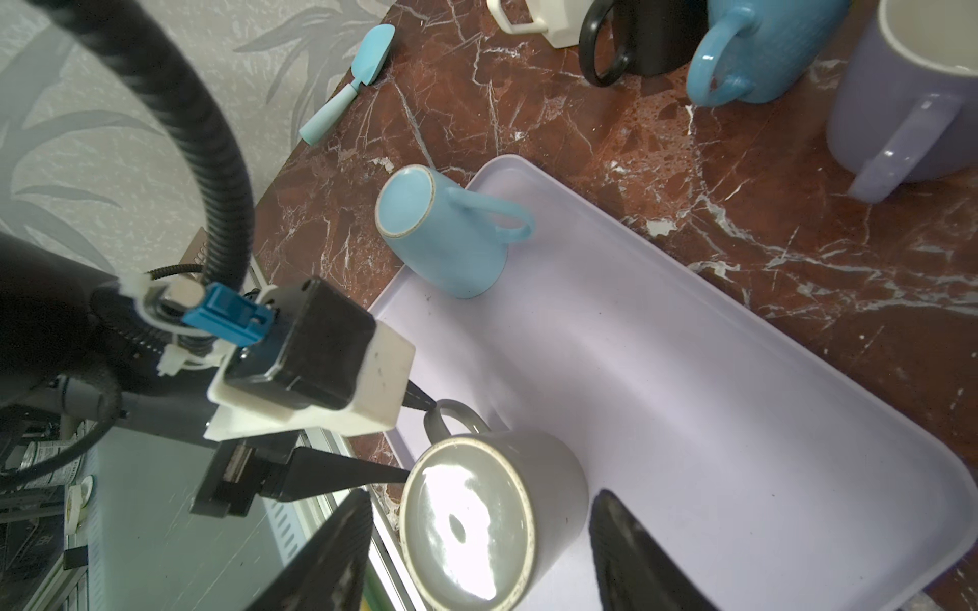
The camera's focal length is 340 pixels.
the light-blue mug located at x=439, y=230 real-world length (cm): 12.1
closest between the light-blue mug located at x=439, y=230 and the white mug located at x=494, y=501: white mug
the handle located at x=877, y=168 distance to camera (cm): 16.9
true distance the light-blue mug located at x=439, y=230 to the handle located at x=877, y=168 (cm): 24.0
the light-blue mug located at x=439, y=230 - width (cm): 7.6
